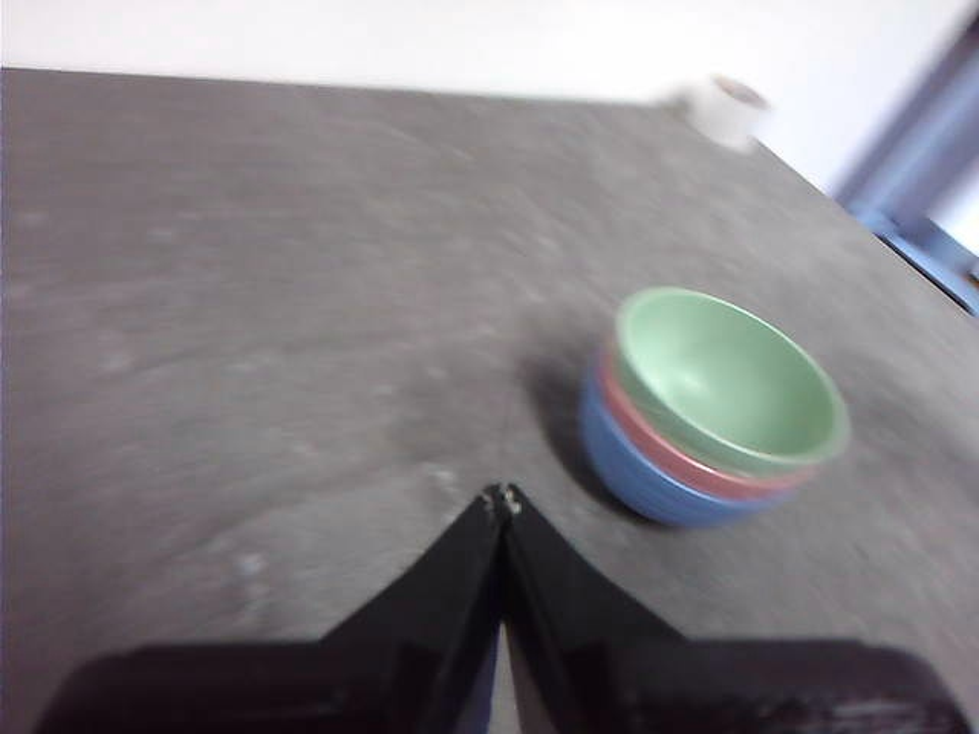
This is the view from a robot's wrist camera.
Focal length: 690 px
side-to-side offset of the blue bowl near (623, 467) from fingertips
Right by 0.074 meters.

side-to-side offset of the red bowl near (701, 477) from fingertips
Right by 0.112 meters.

side-to-side offset of the green bowl near (728, 389) from fingertips
Right by 0.165 meters.

